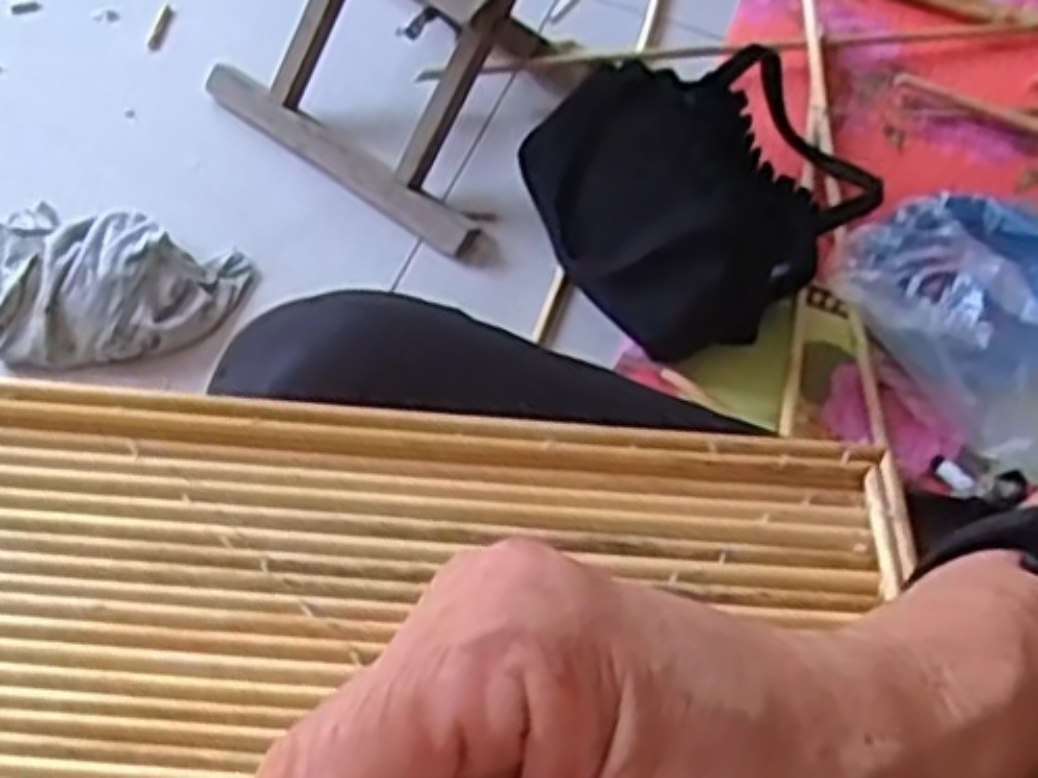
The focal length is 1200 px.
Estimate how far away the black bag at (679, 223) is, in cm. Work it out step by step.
Opposite edges: (564, 273), (780, 57)
Physical size: about 22.7 cm
Apparent size = sqrt((780 - 564)^2 + (273 - 57)^2) = 305 px
Distance from the camera = focal length * physical size / apparent size = 1200 * 22.7 / 305 = 89.3 cm
